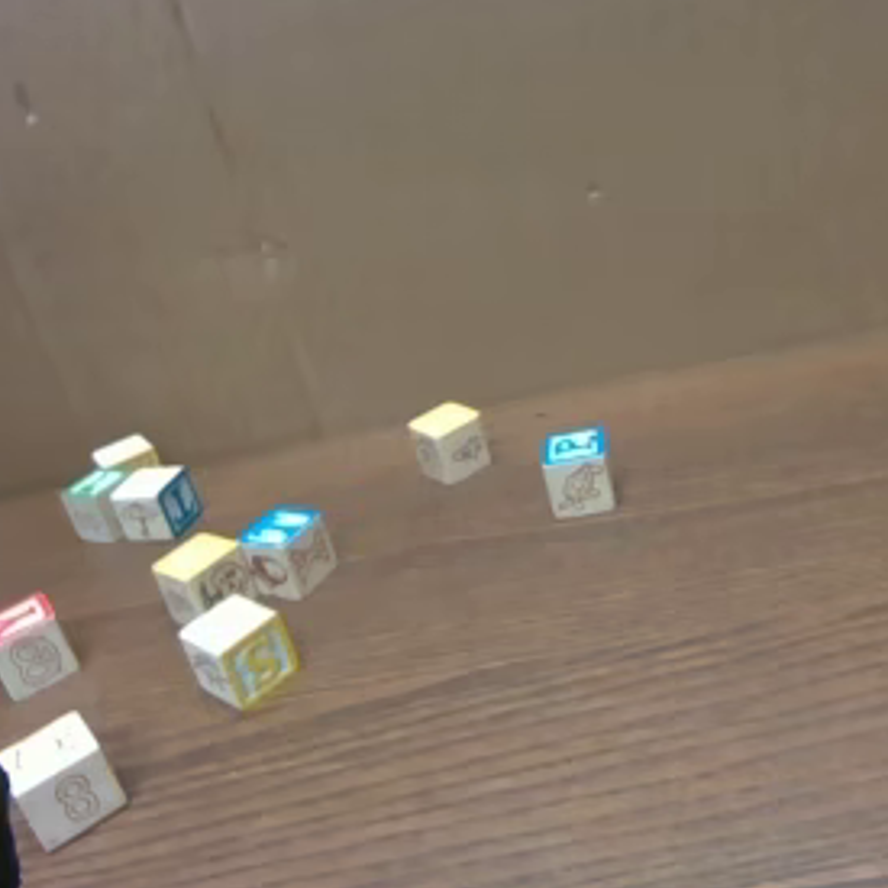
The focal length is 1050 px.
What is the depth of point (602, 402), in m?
0.604
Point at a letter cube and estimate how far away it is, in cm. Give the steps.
Location: (30, 650)
Edge pixels: (7, 607), (46, 685)
Size in the image = sqrt((46 - 7)**2 + (685 - 607)**2) = 87 px
Real size ~ 3.9 cm
Distance = focal length * real size / size in the image = 1050 * 3.9 / 87 = 47.1 cm
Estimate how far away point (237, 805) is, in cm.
36.8
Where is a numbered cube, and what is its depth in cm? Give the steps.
Location: (66, 792)
Edge pixels: (33, 733), (88, 828)
Size in the image = sqrt((88 - 33)**2 + (828 - 733)**2) = 110 px
Real size ~ 3.9 cm
Distance = focal length * real size / size in the image = 1050 * 3.9 / 110 = 37.2 cm
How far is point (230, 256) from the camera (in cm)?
59.9
